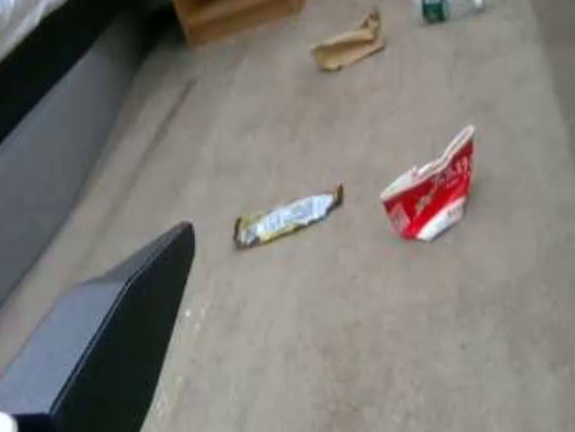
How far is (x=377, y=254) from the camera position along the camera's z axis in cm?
79.1

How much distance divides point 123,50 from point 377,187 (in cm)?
108.8

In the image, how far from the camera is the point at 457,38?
3.692ft

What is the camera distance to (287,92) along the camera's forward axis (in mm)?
1269

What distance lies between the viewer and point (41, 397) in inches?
3.10

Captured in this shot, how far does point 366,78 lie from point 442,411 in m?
0.706

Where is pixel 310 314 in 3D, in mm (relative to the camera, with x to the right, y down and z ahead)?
(37, 107, 773)

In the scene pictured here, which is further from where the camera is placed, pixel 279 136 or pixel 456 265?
pixel 279 136

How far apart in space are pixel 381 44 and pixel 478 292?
680 mm

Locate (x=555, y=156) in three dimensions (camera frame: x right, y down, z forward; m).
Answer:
(0.424, -0.069, 0.765)

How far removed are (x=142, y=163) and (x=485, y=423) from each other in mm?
989

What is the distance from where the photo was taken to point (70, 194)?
1320 mm

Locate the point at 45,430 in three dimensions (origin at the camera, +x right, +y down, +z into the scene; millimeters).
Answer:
(-32, 22, 77)

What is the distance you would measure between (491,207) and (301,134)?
0.473 m

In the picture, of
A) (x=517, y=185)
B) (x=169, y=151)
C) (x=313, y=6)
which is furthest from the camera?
(x=313, y=6)

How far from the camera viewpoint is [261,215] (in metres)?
0.963

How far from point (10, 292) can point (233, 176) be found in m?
0.487

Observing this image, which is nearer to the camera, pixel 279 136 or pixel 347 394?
pixel 347 394

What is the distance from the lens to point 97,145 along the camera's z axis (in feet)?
4.759

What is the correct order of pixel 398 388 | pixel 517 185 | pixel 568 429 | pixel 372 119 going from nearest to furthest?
1. pixel 568 429
2. pixel 398 388
3. pixel 517 185
4. pixel 372 119

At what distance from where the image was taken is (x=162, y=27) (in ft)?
6.609

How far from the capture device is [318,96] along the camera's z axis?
1.198 meters

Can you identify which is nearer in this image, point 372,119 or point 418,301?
point 418,301
